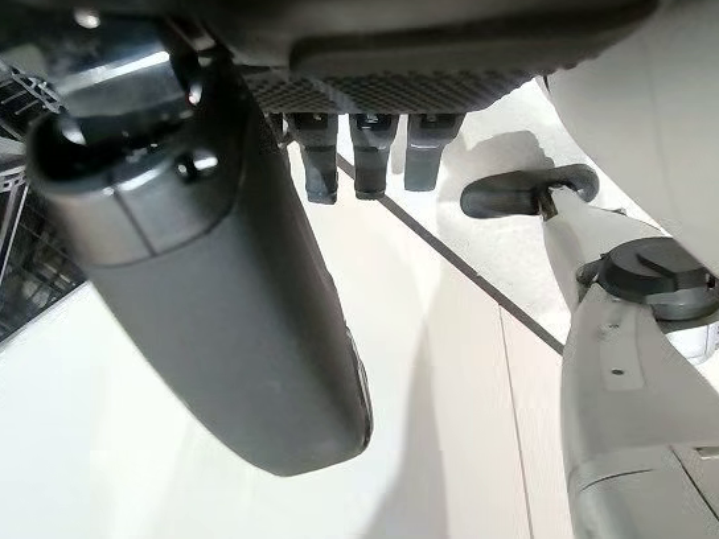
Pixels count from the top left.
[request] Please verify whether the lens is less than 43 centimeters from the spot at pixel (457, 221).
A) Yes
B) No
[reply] B
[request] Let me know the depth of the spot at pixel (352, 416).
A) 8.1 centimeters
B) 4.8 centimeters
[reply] A
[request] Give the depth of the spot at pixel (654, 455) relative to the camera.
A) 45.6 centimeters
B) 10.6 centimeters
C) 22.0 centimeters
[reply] C
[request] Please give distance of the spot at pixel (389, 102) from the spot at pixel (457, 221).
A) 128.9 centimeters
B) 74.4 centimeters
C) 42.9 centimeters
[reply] B
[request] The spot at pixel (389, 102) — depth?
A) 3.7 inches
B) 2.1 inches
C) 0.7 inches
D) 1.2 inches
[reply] A
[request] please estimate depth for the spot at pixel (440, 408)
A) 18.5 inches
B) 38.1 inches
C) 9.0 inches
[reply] A
